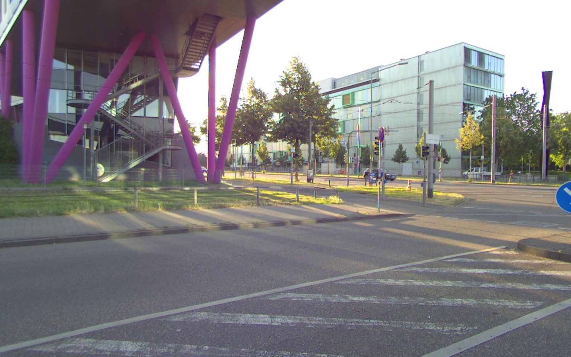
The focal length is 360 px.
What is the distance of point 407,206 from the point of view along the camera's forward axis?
54.2 feet

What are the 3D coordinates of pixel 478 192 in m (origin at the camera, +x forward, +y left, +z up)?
(23.08, -12.03, -0.85)

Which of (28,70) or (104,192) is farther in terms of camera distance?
(28,70)

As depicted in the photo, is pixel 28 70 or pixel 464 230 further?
pixel 28 70

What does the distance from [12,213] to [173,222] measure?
189 inches

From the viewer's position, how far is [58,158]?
2620 centimetres

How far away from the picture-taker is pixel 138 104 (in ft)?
132

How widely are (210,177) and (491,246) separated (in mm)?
27325

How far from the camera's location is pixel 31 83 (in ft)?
82.8

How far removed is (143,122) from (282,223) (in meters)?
28.3

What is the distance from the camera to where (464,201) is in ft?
62.2

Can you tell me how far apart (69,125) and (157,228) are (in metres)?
29.5

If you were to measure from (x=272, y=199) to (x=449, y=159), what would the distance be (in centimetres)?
6940

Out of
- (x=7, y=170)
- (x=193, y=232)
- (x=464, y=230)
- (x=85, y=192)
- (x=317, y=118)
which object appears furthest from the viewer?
(x=317, y=118)

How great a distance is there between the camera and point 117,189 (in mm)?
21417

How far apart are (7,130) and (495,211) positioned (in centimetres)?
3650

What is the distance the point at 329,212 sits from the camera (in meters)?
13.0

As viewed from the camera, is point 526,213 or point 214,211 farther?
point 526,213

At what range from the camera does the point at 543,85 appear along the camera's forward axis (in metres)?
63.9

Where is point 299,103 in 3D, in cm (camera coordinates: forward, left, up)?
(3780, -144, 747)

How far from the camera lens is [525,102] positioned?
67542mm

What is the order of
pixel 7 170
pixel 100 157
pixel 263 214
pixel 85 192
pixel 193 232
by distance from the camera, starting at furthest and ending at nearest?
1. pixel 100 157
2. pixel 7 170
3. pixel 85 192
4. pixel 263 214
5. pixel 193 232

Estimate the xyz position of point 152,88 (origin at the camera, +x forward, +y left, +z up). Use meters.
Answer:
(34.68, 12.92, 8.37)
